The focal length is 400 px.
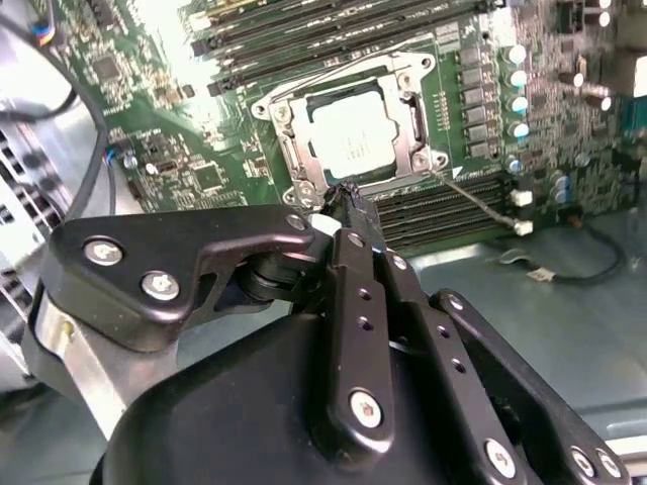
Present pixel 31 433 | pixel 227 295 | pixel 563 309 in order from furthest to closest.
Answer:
pixel 31 433
pixel 563 309
pixel 227 295

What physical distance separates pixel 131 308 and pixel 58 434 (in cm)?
22.1

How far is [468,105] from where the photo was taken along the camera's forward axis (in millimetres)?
223

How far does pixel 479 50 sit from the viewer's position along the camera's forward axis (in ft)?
0.69

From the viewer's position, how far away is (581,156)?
9.29 inches

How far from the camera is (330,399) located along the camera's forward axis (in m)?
0.06

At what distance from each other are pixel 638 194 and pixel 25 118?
0.38 m

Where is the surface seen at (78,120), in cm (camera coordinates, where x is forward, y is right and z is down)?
(24.7, -15.2, -7.4)

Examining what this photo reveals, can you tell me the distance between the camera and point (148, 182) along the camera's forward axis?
9.96 inches

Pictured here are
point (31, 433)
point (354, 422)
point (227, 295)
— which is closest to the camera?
point (354, 422)

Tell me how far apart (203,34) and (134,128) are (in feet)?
0.23

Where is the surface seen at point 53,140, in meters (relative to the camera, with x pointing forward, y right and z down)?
(0.255, -0.173, -0.063)

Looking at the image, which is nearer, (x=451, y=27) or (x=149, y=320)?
(x=149, y=320)

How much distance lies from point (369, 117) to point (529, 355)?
145 mm

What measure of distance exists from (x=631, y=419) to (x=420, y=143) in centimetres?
16.1

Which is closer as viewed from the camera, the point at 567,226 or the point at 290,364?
the point at 290,364

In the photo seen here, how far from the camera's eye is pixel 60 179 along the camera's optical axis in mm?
267

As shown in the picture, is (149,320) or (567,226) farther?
(567,226)

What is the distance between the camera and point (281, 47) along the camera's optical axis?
21.0 centimetres

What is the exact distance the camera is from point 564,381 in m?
0.17

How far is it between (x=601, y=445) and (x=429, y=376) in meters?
0.04

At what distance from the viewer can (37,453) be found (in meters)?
0.22

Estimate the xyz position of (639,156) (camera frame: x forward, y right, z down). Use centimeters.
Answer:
(21.7, 17.4, -4.6)
